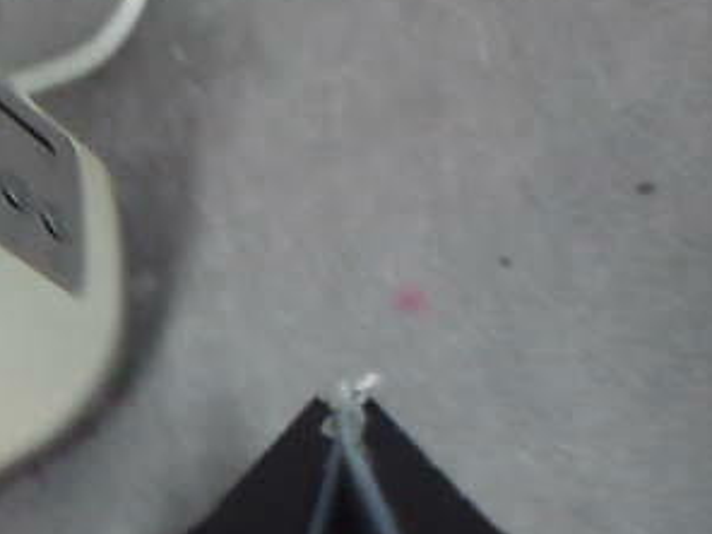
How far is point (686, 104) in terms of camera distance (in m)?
0.369

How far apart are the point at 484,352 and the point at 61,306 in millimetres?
149

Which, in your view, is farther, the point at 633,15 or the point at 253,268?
the point at 253,268

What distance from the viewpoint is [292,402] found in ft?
1.266

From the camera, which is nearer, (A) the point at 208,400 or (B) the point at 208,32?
(A) the point at 208,400

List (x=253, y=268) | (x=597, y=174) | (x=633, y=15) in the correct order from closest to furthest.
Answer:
(x=597, y=174) < (x=633, y=15) < (x=253, y=268)

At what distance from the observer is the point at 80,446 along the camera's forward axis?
1.379 feet

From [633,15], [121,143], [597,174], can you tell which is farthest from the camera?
[121,143]

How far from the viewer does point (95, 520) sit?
399 millimetres

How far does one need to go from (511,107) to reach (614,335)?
0.107 meters

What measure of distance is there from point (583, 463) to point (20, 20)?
421mm

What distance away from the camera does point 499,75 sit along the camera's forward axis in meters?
0.416

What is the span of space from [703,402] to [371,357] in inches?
4.49

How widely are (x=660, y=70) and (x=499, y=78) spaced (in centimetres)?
6.3

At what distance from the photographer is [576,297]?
354 mm

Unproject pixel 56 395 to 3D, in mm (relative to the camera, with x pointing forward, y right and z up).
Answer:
(388, -106, -45)

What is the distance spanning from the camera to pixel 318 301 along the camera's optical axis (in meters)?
0.403

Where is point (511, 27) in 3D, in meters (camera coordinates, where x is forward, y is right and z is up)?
(0.425, 0.061, 0.095)

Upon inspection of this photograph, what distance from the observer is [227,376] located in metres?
0.405

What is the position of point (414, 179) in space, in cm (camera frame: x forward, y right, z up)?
(41.0, 2.2, 3.3)

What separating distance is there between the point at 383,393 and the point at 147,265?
0.135 m

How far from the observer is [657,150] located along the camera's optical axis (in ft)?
1.201

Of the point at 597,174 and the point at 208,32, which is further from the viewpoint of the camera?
the point at 208,32
